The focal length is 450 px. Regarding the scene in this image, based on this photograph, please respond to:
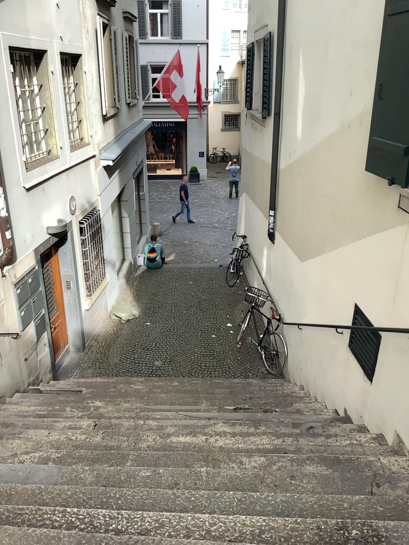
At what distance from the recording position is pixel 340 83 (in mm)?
4023

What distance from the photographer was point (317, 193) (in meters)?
4.72

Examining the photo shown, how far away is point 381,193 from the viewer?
3.55 metres

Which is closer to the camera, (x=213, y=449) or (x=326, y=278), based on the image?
(x=213, y=449)

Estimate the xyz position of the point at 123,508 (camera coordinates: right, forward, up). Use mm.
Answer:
(-371, 2096, -1122)

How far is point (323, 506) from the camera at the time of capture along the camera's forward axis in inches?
85.3

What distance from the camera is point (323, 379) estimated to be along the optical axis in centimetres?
482

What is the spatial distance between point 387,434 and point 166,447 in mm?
1649

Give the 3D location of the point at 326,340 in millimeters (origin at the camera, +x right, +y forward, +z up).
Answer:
(1279, 4734, -775)

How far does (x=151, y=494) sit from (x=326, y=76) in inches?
147

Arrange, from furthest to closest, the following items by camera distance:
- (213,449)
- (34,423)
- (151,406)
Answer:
(151,406) → (34,423) → (213,449)

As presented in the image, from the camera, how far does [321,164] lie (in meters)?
4.54

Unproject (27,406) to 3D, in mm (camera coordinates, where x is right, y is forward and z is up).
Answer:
(-1768, 4551, -1409)

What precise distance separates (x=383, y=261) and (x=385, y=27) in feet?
5.47

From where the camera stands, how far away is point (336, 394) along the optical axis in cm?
451

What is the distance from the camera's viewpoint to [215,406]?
4.60 m

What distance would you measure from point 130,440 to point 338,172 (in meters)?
2.99

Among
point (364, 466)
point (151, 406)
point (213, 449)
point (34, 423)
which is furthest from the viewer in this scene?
point (151, 406)

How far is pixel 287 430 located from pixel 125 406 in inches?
68.0

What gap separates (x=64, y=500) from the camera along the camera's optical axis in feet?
7.29

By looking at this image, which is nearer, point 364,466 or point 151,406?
point 364,466

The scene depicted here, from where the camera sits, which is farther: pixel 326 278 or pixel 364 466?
pixel 326 278

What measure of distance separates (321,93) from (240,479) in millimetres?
3452
